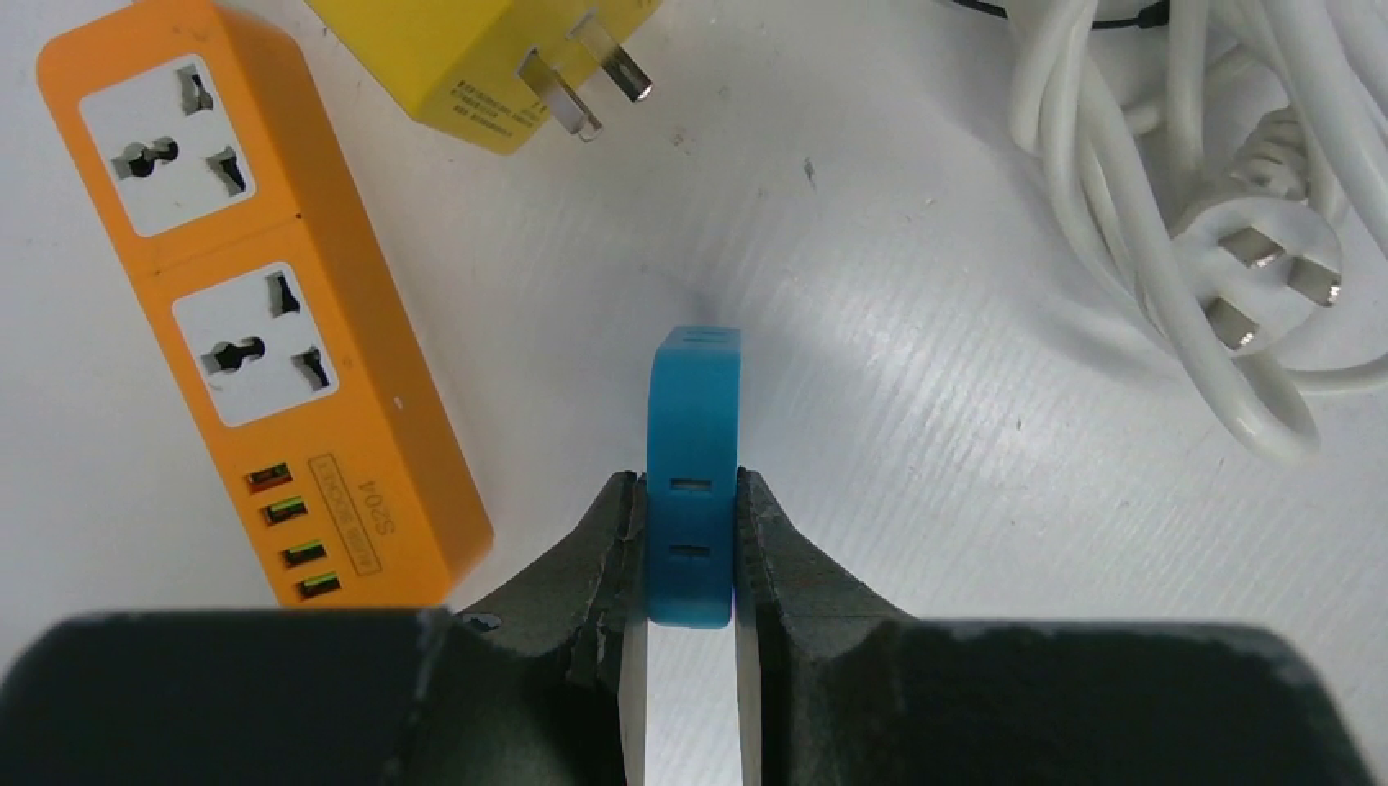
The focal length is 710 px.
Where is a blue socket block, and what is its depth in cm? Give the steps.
Position in the image: (696, 372)
Opposite edges: (647, 476), (736, 479)
Size in pixels = sqrt((736 - 647)**2 + (479 - 476)**2) = 89 px
Actual size ~ 1.6 cm
Depth = focal length * actual size / size in pixels = 710 * 1.6 / 89 = 12.8 cm
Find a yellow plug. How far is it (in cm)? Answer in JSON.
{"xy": [478, 61], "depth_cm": 13.7}
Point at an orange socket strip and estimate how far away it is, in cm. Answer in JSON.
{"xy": [180, 94], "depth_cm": 16.3}
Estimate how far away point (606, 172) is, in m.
0.19
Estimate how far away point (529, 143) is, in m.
0.19
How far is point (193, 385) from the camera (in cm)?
17.7
